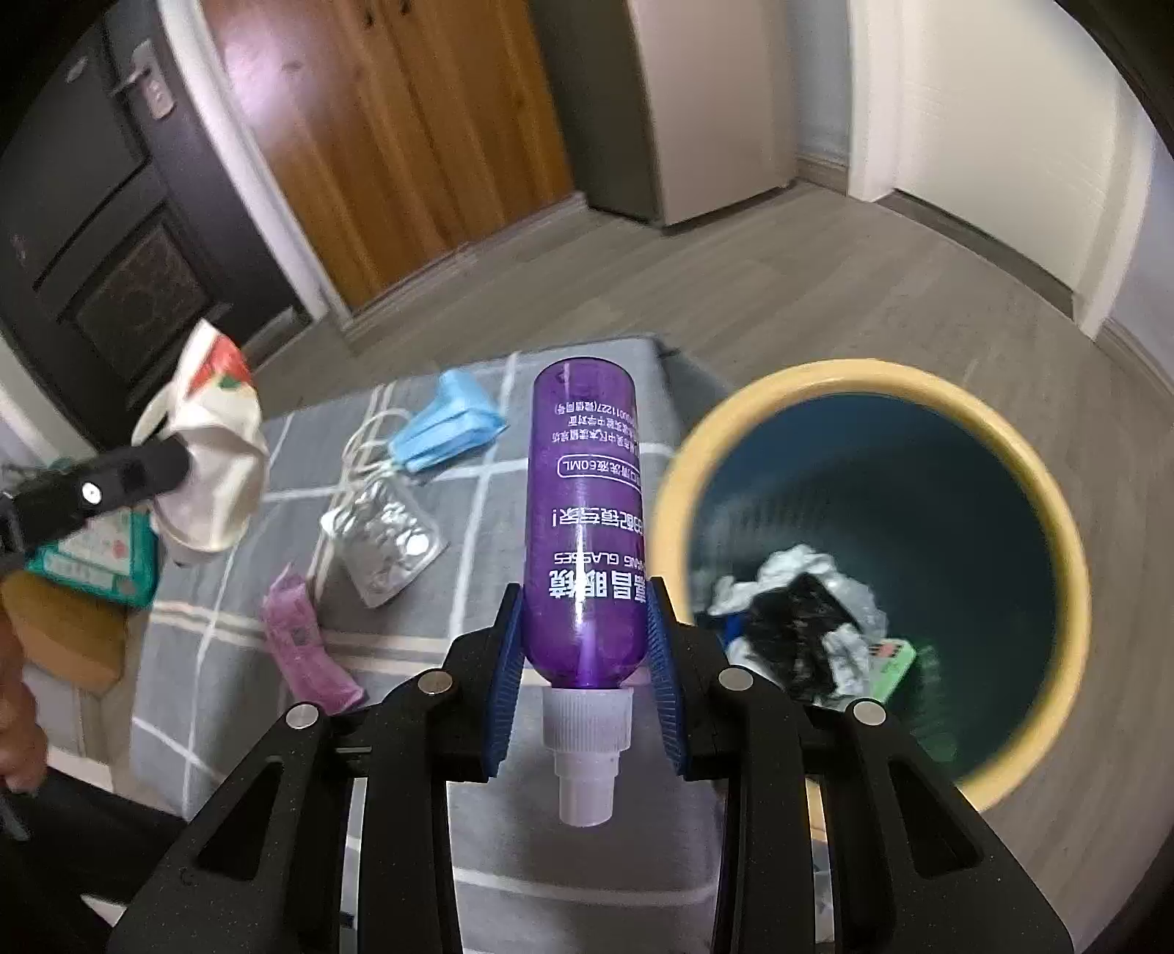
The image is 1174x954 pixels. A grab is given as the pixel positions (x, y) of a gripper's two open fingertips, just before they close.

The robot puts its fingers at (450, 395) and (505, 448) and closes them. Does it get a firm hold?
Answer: Yes

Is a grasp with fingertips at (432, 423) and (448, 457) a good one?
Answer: No

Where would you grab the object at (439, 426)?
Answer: [[395, 475], [508, 412]]

